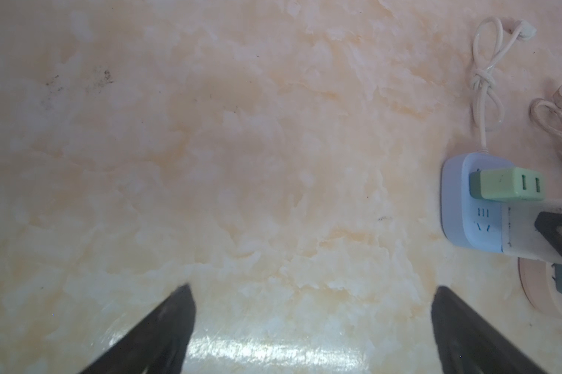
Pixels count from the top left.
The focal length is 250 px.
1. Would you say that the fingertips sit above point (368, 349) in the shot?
yes
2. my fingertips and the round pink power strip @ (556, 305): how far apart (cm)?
35 centimetres
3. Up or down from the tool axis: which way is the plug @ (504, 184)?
down
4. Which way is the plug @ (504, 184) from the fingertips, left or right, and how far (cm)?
right: 18 centimetres
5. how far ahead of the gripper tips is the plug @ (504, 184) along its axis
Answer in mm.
131 millimetres
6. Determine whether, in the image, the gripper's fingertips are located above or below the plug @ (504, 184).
below
